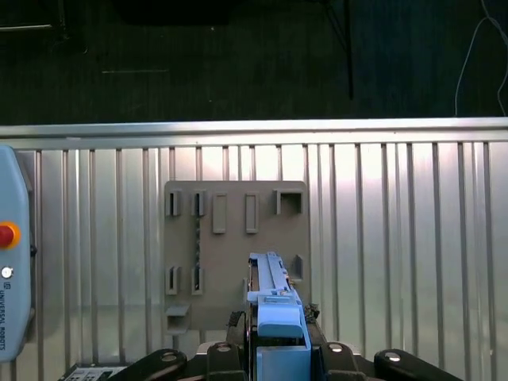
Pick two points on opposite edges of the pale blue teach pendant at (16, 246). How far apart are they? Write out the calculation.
Actual size ≈ 27.2 cm
Opposite edges: (16, 155), (16, 357)
Size in the image = 357 - 155 = 202 px
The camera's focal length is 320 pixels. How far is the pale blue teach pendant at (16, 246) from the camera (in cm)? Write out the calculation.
Distance from the camera = focal length · actual size / size in the image = 320 · 27.2 / 202 = 43.1 cm
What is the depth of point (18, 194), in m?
0.418
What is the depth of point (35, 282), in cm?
45.6
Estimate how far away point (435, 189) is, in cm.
47.3
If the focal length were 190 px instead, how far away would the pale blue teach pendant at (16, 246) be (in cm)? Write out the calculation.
Distance from the camera = focal length · actual size / size in the image = 190 · 27.2 / 202 = 25.6 cm
